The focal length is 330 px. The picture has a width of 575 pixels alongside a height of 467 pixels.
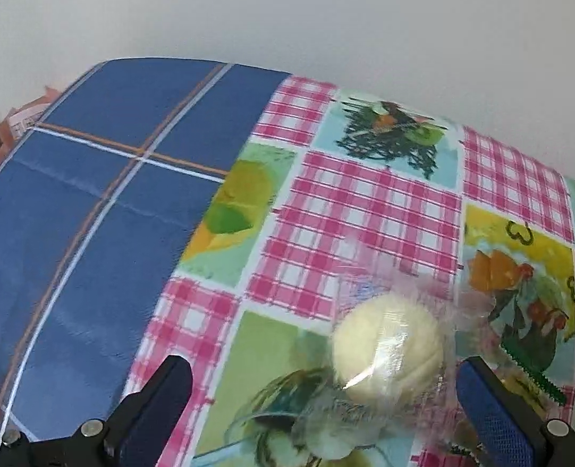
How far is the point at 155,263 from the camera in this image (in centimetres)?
19.6

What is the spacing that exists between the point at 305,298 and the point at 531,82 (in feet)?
0.890

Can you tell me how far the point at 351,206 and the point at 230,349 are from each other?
120mm

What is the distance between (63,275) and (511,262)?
319 millimetres

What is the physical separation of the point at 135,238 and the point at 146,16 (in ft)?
0.986

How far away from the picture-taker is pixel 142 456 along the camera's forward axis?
64 millimetres

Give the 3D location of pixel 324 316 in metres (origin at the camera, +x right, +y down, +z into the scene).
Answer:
(0.021, 0.047, 0.178)

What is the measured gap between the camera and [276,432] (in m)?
0.145

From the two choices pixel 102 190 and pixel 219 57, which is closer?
pixel 102 190

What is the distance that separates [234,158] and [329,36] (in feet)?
0.497

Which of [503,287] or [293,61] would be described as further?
[293,61]

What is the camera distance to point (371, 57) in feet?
0.868

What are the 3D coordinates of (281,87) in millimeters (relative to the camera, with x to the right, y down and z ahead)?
(-8, -134, 279)

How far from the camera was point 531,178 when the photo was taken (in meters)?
0.235

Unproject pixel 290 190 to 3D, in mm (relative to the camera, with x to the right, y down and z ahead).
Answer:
(2, -30, 223)

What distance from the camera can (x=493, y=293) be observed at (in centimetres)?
18.2

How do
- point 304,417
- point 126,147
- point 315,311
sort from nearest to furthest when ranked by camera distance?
1. point 304,417
2. point 315,311
3. point 126,147

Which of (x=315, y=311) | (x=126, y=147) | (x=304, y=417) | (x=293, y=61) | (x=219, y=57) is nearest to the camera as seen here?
(x=304, y=417)

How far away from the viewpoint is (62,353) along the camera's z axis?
16.3 cm

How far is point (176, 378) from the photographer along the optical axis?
0.302 ft

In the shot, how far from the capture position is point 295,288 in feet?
0.612

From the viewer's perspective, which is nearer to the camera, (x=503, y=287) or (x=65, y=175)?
(x=503, y=287)

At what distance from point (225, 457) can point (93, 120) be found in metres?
0.318
